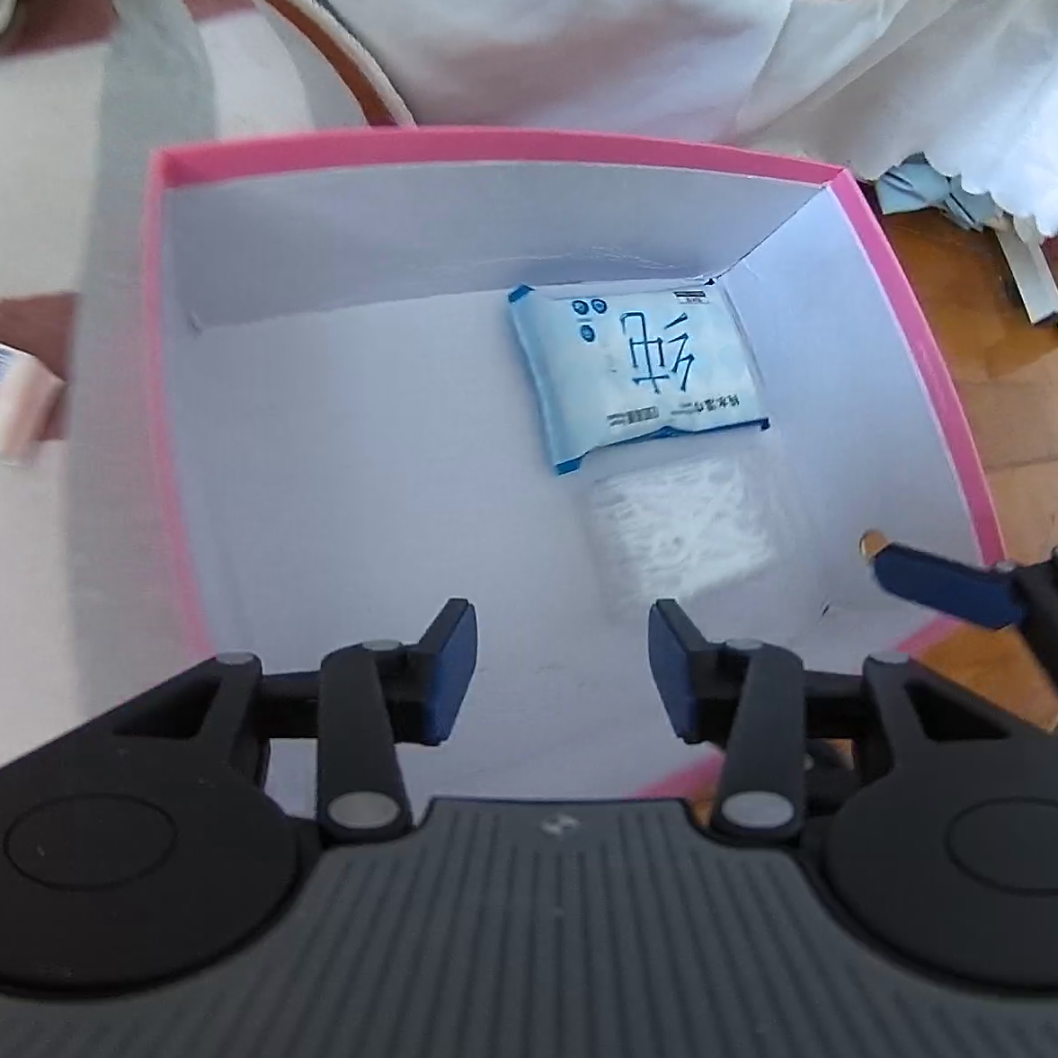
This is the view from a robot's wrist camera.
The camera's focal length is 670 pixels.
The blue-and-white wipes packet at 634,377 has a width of three inches.
